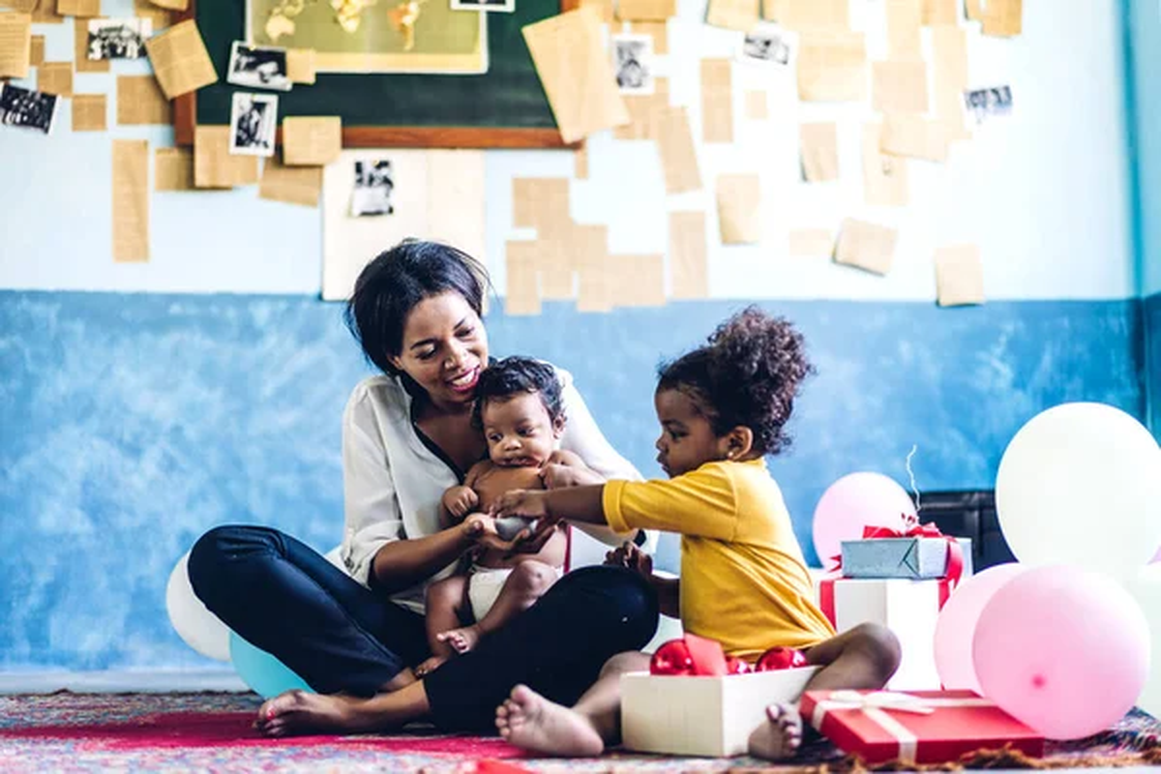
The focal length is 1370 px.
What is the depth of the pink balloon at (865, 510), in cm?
262.9
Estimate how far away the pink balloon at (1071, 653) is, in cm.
147.2
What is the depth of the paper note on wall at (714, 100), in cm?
304.3
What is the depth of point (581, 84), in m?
2.98
